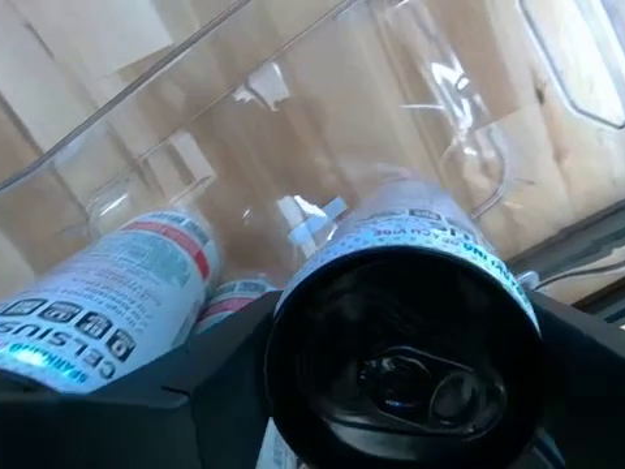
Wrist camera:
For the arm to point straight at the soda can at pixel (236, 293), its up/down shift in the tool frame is 4.0 cm down.
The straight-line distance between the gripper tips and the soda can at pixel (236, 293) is 11.5 cm.
